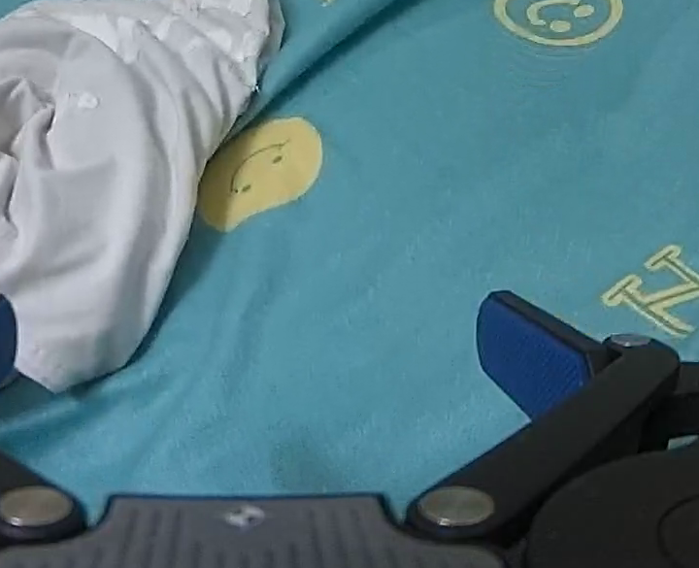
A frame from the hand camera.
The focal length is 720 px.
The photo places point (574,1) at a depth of 14.6 inches.
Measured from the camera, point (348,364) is 10.0 inches away.
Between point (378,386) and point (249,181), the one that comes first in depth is point (378,386).
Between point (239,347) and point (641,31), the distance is 9.9 inches.
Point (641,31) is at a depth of 13.2 inches.
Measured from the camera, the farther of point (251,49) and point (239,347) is point (251,49).
